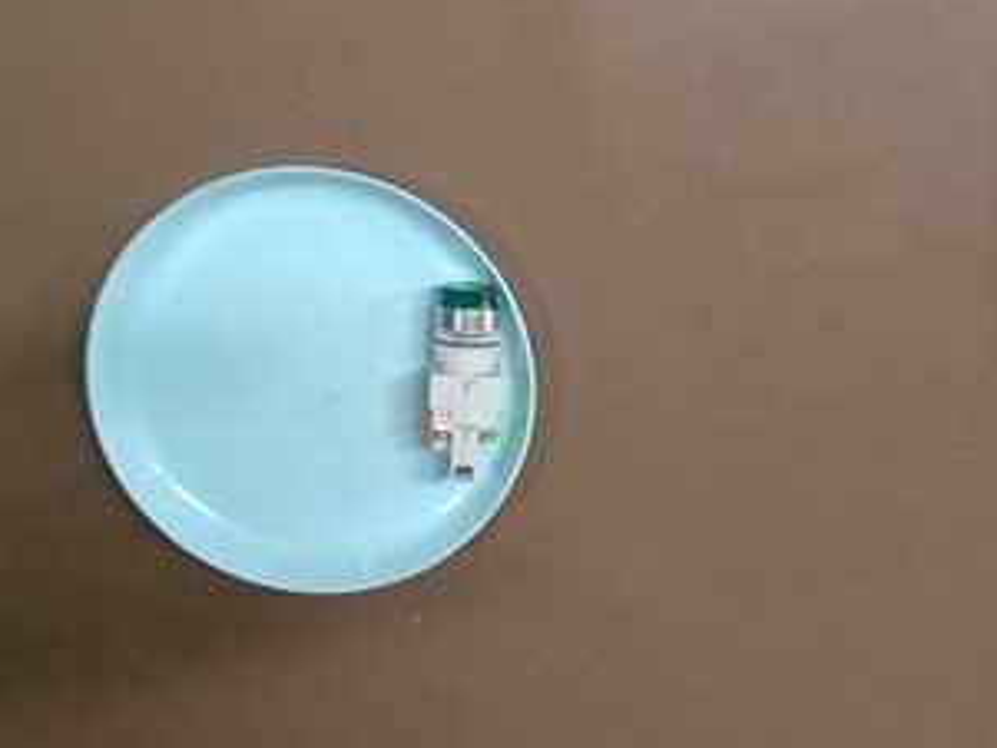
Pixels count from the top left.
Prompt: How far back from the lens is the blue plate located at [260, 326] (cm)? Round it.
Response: 54

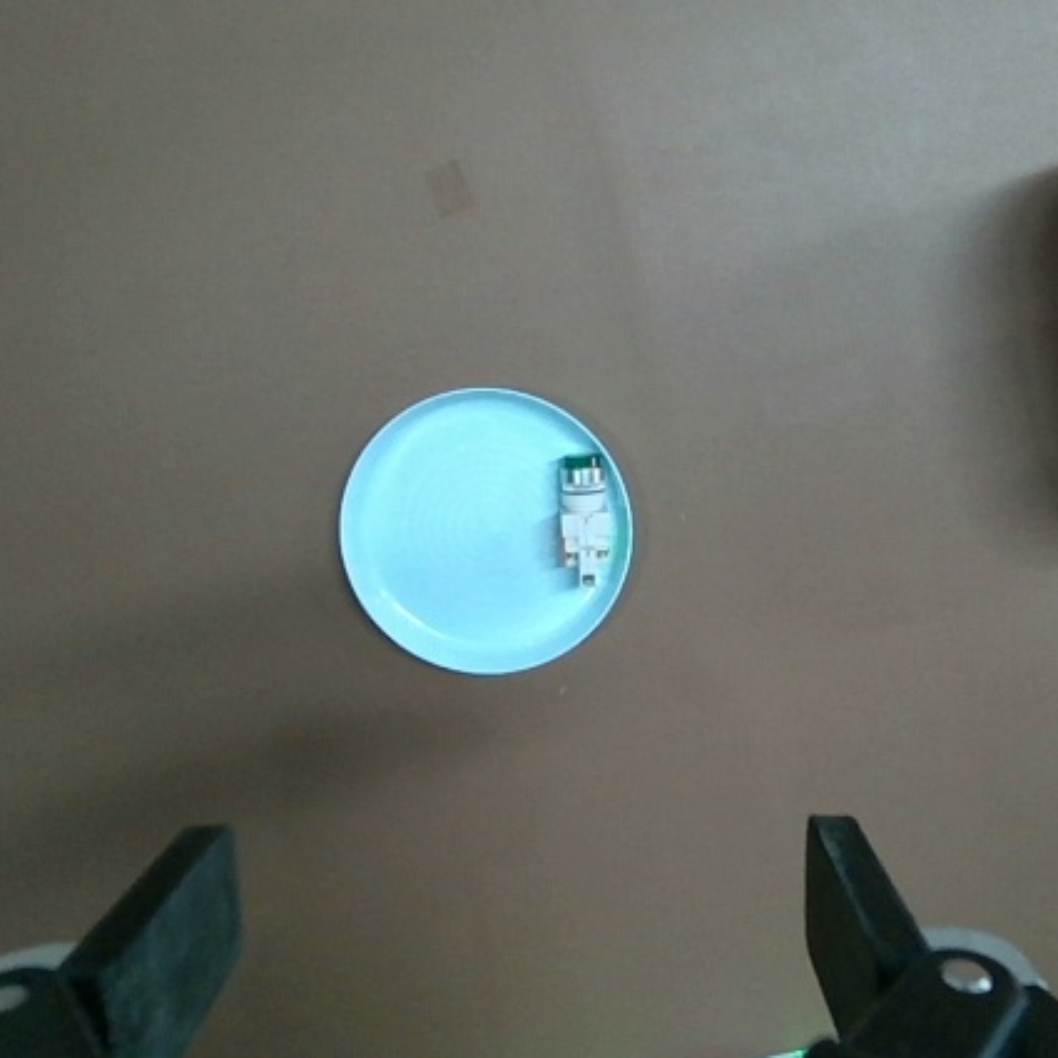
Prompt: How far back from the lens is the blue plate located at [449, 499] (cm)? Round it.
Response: 62

